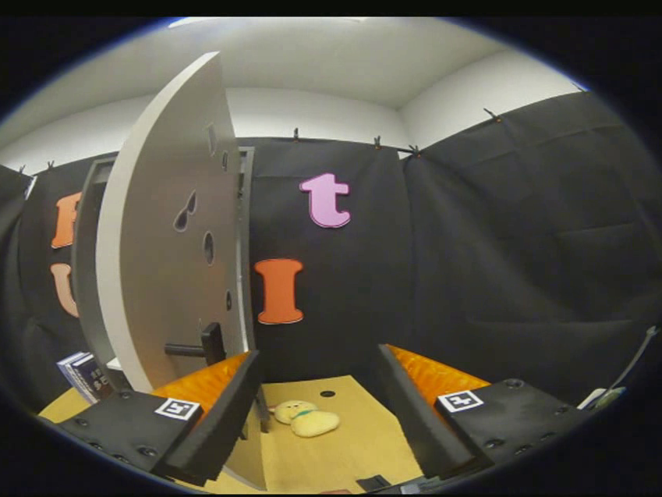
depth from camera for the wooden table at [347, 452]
430 millimeters
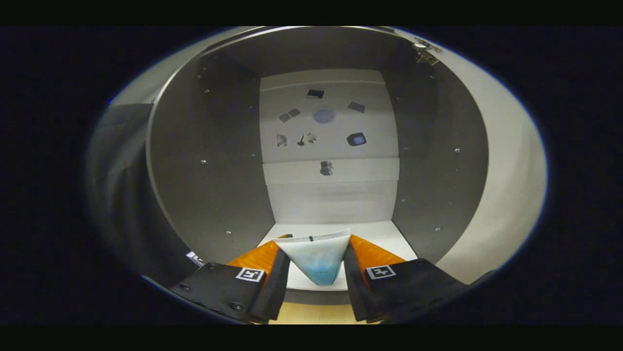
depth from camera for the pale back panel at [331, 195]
435 millimeters
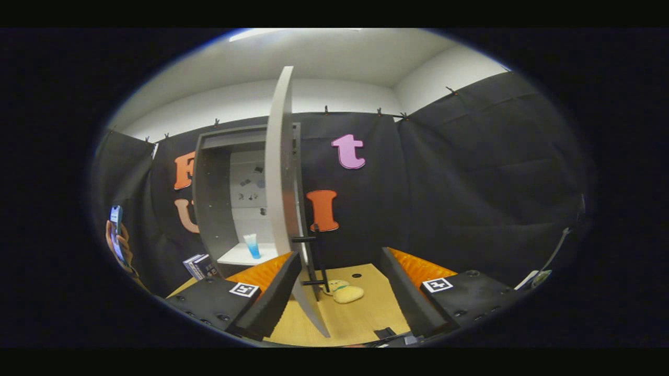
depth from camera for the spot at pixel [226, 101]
1319 millimeters
